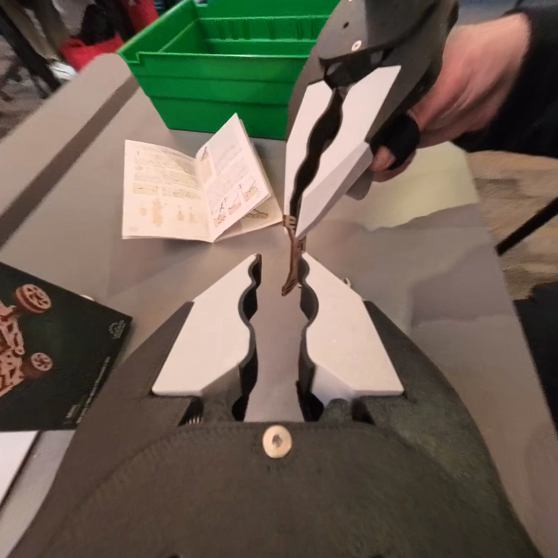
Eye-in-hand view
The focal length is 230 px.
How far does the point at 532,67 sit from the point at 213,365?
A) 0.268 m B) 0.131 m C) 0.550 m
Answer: A
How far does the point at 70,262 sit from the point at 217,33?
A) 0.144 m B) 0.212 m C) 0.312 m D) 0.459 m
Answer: D
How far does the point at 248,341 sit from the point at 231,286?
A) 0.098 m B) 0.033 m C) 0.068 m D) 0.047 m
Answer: B
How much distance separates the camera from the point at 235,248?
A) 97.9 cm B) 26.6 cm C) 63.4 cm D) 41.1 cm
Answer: B
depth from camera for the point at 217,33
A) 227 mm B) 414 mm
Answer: B
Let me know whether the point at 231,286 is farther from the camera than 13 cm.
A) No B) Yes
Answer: A
